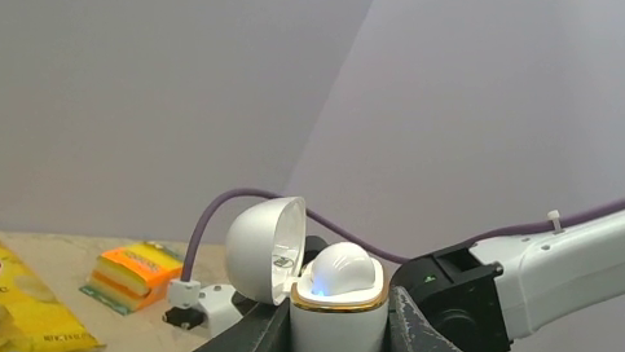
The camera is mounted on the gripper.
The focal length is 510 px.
<question>depth from camera for the lid
Options: 11.0 centimetres | 5.1 centimetres | 2.3 centimetres</question>
<answer>11.0 centimetres</answer>
<question>width of the small white earbud located at (342, 268) (cm)?</question>
<answer>1.4 centimetres.</answer>
